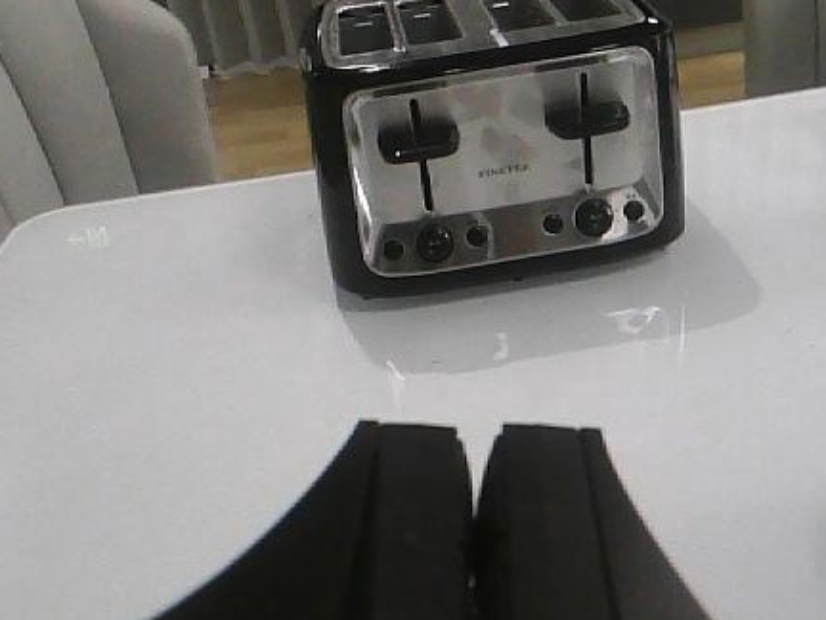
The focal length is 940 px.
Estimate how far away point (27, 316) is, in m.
0.736
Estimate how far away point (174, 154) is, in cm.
159.3
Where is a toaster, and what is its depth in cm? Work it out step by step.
Pixel: (492, 115)
Opposite edges: (315, 153), (676, 103)
Size in pixels = √((676 − 315)² + (153 − 103)²) = 364 px
Actual size ≈ 24.8 cm
Distance from the camera = focal length × actual size / size in pixels = 940 × 24.8 / 364 = 64.0 cm
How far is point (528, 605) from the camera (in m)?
0.082
